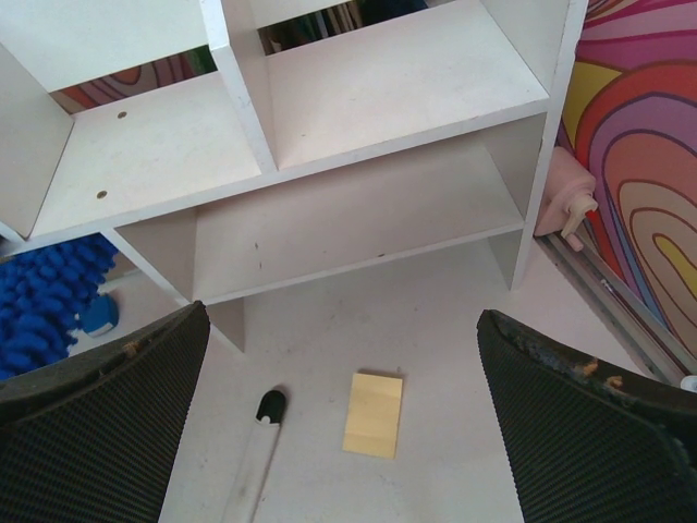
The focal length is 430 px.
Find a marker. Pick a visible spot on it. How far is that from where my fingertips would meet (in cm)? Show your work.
Where the fingertips would meet: at (342, 316), depth ≈ 14.9 cm
Marker: at (256, 458), depth ≈ 41.9 cm
Forward = object depth - fingertip depth = 41.9 - 14.9 = 27.0 cm
Right of the fingertips ≈ -8.7 cm
Down from the fingertips ≈ 17.0 cm
Distance = √(forward² + right² + down²) = √(27.0² + (-8.7)² + 17.0²) = 33.1 cm
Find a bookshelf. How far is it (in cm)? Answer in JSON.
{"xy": [381, 98], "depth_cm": 30.5}
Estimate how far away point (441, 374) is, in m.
0.439
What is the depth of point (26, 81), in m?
0.337
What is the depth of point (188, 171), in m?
0.307
